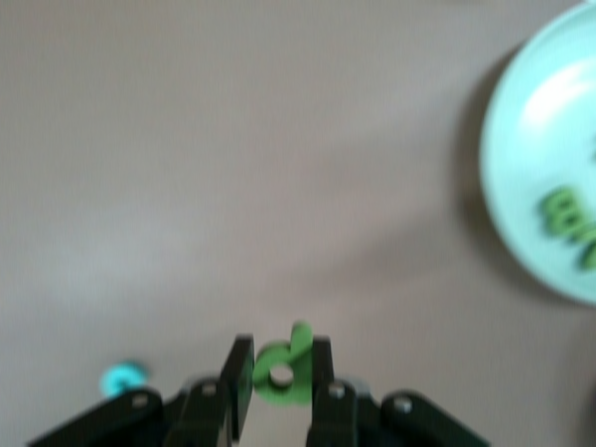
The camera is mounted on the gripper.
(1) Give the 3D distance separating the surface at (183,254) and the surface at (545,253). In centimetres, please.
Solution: Roughly 25 cm.
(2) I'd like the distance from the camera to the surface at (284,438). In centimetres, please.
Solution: Approximately 28 cm.
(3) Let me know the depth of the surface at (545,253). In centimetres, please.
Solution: Maybe 26 cm.
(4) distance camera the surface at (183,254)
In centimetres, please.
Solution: 27 cm.
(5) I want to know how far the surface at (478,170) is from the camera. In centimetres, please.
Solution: About 27 cm from the camera.
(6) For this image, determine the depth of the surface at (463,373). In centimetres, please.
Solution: That's 27 cm.
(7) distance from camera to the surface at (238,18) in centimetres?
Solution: About 26 cm.
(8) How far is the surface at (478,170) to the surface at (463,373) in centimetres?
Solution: Approximately 15 cm.
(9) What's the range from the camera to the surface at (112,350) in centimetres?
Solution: 27 cm from the camera.
